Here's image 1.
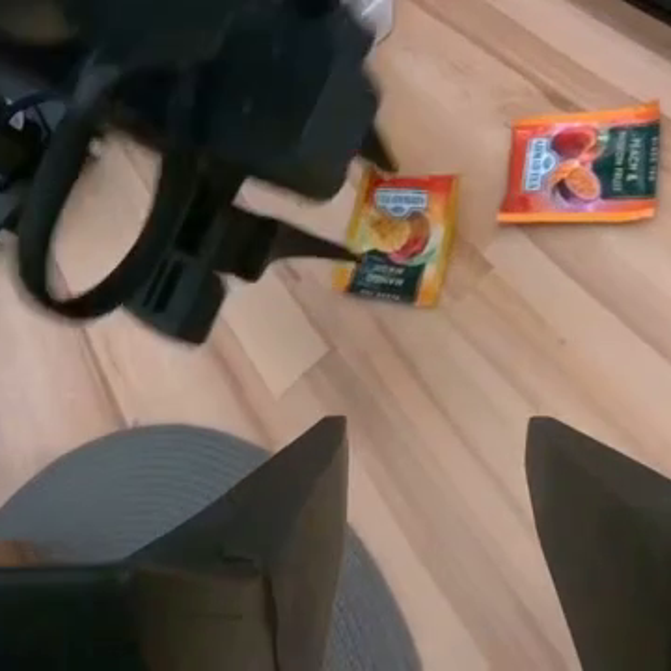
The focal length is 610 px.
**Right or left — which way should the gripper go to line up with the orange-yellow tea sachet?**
right

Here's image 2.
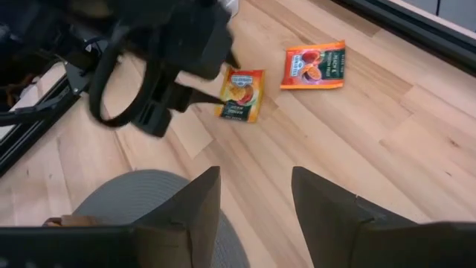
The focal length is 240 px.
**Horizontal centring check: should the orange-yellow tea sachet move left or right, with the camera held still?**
left

